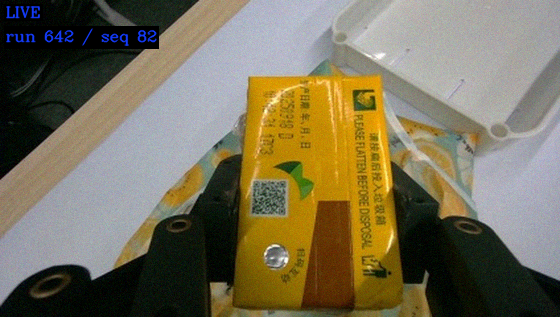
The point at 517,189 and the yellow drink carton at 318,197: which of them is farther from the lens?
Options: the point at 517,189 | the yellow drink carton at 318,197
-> the point at 517,189
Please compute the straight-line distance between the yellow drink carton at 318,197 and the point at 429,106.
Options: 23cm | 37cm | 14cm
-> 23cm
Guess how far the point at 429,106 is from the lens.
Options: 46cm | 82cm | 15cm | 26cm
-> 26cm
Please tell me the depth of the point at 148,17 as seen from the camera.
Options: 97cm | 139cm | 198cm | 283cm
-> 139cm
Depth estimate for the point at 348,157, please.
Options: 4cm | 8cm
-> 8cm
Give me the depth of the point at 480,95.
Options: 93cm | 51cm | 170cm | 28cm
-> 28cm
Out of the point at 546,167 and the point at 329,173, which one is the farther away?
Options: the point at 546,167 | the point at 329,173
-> the point at 546,167
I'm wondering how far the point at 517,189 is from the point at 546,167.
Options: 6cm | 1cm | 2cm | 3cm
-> 3cm
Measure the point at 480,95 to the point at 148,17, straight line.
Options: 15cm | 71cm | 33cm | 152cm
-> 152cm
